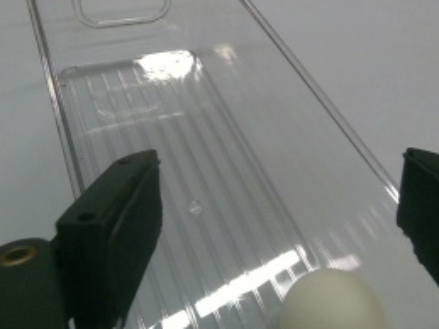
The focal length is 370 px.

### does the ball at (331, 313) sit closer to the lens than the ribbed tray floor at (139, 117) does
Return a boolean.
true

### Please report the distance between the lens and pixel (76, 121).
22.0 centimeters

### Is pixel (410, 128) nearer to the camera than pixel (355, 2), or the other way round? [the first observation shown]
pixel (410, 128)

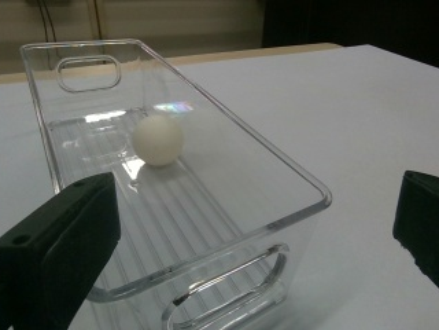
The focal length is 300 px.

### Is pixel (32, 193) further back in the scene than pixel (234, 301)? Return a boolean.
true

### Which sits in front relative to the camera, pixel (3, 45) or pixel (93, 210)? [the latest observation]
pixel (93, 210)

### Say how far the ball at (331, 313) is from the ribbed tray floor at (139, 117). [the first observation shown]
15.1 centimeters

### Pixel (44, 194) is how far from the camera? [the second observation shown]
21.8 centimeters

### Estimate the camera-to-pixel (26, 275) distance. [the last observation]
5.7 centimeters

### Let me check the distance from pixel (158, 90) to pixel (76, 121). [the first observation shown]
5.4 centimeters

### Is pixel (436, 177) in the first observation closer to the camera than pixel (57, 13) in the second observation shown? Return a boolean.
true

